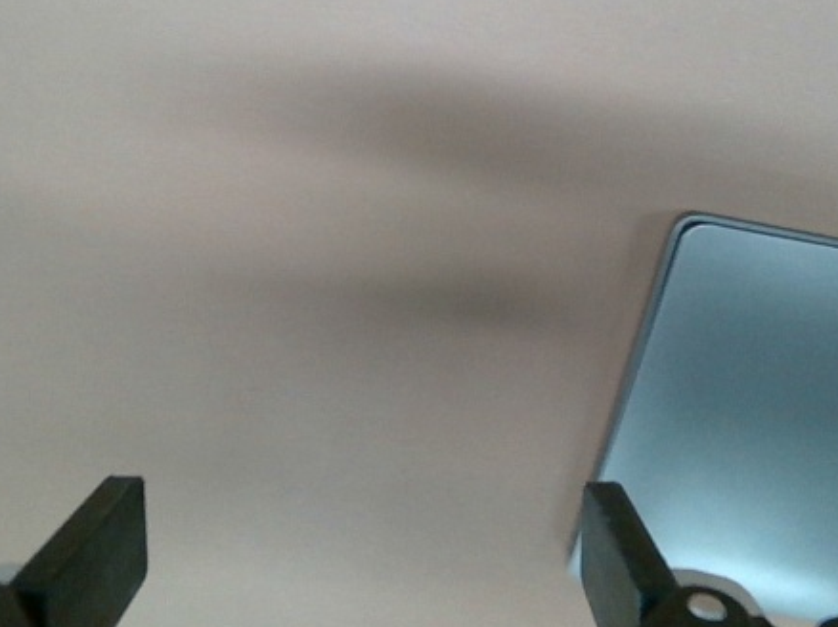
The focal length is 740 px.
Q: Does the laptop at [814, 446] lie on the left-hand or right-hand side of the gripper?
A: The answer is right.
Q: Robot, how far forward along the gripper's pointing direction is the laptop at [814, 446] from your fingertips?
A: About 19.2 cm along the axis.
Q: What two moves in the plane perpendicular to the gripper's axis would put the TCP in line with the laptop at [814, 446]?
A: Go 20.7 cm right and 6.9 cm down.
